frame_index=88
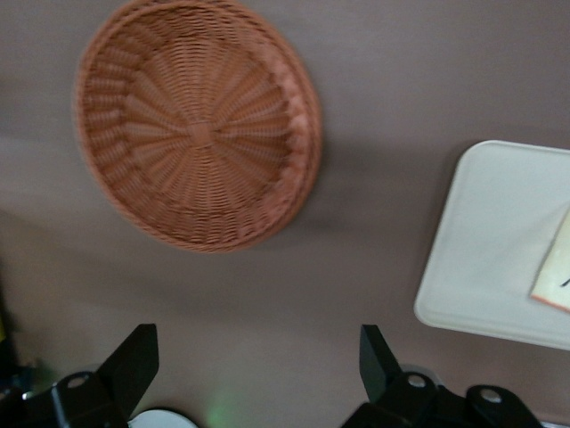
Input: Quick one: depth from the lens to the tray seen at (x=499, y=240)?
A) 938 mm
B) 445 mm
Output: B
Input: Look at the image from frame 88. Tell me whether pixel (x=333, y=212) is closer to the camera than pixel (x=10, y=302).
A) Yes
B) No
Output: A
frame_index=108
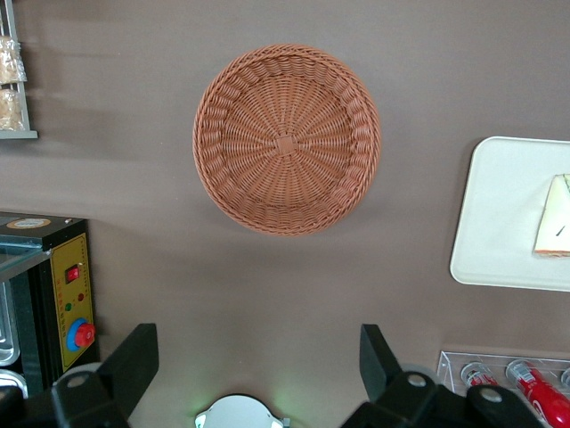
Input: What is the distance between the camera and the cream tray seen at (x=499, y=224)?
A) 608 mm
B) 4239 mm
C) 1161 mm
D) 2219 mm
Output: A
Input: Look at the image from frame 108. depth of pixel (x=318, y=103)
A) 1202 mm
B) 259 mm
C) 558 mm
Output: C
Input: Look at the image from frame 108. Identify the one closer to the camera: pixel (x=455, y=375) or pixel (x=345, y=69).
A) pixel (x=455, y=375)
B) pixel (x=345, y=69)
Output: B
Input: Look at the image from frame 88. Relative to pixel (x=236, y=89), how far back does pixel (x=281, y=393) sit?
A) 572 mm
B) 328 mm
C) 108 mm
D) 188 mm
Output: D
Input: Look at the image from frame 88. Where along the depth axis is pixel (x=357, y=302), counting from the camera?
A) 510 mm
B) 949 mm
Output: A
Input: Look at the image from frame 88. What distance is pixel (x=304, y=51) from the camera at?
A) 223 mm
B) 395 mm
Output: B
